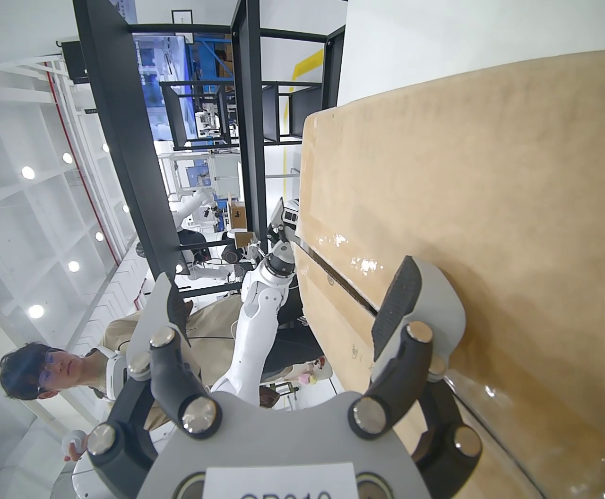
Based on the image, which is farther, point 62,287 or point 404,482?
point 62,287

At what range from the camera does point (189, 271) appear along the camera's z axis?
1362 millimetres

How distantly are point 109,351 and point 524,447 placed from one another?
3.593ft

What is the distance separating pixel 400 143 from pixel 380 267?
0.207 feet

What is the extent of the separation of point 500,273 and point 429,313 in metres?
0.03

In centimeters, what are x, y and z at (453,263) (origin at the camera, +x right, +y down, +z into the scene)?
(5.9, 0.5, 8.5)

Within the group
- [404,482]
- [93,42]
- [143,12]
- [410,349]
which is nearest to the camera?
[404,482]

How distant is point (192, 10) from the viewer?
2736 mm

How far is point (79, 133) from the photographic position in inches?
155.49

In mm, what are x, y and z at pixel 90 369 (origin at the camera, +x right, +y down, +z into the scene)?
(-722, 422, 780)

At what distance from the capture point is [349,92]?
41.1 cm

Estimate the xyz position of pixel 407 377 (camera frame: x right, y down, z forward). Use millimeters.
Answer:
(32, 37, 65)

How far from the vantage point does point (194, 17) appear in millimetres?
2759

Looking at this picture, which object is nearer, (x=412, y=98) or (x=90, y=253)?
(x=412, y=98)

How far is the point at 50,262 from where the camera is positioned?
3619 mm

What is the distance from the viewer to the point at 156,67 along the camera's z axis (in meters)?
2.66

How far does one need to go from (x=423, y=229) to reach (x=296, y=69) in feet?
8.07

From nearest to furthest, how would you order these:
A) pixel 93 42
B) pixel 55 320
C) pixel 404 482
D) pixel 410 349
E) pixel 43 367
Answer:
1. pixel 404 482
2. pixel 410 349
3. pixel 93 42
4. pixel 43 367
5. pixel 55 320

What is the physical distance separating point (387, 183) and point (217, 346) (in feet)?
2.85

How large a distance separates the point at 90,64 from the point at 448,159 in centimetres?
68.0

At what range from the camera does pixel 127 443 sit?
61 millimetres

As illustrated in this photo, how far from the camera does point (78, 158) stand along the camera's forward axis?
13.529ft
